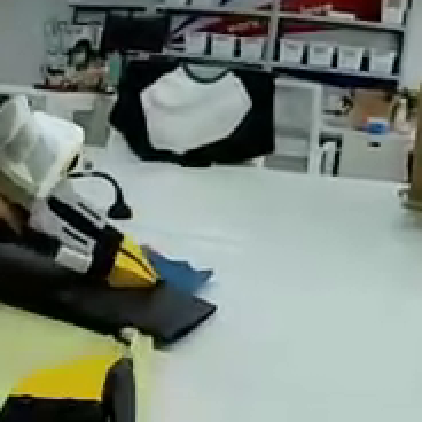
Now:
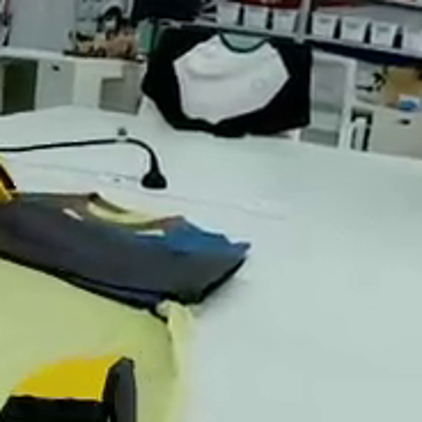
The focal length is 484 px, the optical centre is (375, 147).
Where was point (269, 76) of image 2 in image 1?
[232, 105]
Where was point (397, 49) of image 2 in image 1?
[365, 72]
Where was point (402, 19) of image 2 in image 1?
[368, 42]
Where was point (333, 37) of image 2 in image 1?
[301, 63]
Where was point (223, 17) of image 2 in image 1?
[191, 46]
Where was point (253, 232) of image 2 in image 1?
[219, 260]
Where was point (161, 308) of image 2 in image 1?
[123, 331]
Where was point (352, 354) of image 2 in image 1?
[304, 370]
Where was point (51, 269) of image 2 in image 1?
[20, 298]
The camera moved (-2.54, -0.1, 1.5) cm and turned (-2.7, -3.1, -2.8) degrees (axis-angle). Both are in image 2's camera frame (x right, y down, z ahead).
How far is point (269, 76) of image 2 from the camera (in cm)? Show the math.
In image 1: (232, 105)
Lens distortion: too large to triangulate
Depth by eye ≈ 126.4 cm
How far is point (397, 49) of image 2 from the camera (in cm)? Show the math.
In image 1: (365, 72)
Lens distortion: small
Without the rotation = (365, 72) rotated by (2.7, 3.1, 2.8) degrees = (395, 49)
Disparity in x = 395 - 397 = -2 px, too small to triangulate
Depth by eye ≈ 515.3 cm
